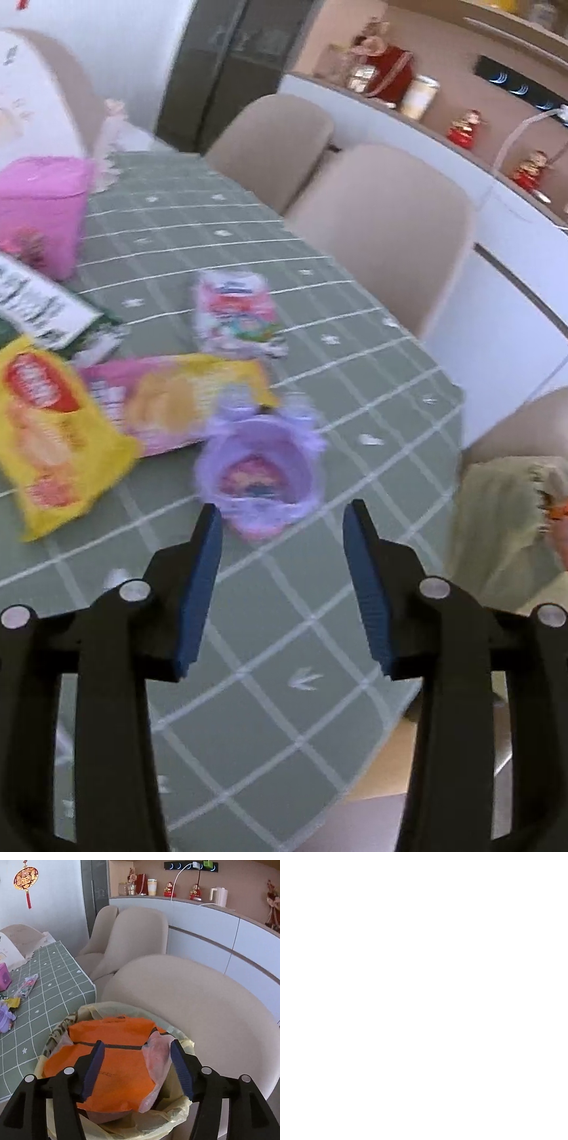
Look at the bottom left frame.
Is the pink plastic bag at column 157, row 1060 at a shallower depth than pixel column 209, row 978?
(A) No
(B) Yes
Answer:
B
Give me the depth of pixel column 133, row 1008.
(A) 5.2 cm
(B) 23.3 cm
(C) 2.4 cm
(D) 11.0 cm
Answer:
B
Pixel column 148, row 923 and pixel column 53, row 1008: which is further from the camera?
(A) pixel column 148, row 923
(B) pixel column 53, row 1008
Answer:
A
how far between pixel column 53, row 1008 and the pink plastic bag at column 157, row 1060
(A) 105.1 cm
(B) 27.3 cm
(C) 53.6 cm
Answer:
B
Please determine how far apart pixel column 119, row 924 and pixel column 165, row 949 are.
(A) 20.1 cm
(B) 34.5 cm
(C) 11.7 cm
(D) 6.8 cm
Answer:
B
